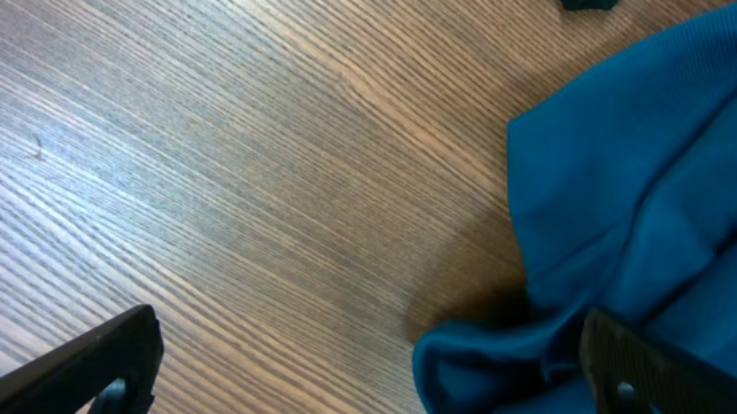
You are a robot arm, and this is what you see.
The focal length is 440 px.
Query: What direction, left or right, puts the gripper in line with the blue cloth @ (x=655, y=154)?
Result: right
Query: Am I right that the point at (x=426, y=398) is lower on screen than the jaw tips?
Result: yes
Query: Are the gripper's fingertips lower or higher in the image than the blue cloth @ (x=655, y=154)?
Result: lower
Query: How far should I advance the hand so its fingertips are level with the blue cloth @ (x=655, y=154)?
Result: 0.10 m
